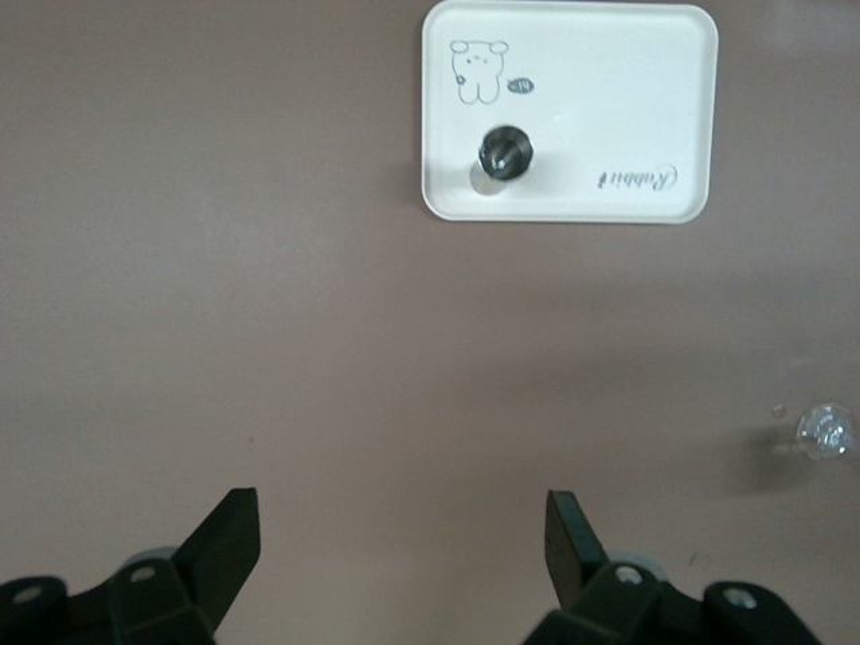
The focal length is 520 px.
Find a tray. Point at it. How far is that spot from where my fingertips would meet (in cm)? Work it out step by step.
Where the fingertips would meet: pixel (401, 525), depth ≈ 16.4 cm
Tray: pixel (630, 96), depth ≈ 55.1 cm
Ahead = object depth − fingertip depth = 55.1 − 16.4 = 38.7 cm
Right of the fingertips ≈ 22.0 cm
Down from the fingertips ≈ -31.0 cm
Straight-line distance = √(ahead² + right² + down²) = √(38.7² + 22.0² + (-31.0)²) = 54.2 cm
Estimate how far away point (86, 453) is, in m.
0.58
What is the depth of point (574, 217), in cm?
56.3
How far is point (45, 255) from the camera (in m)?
0.55
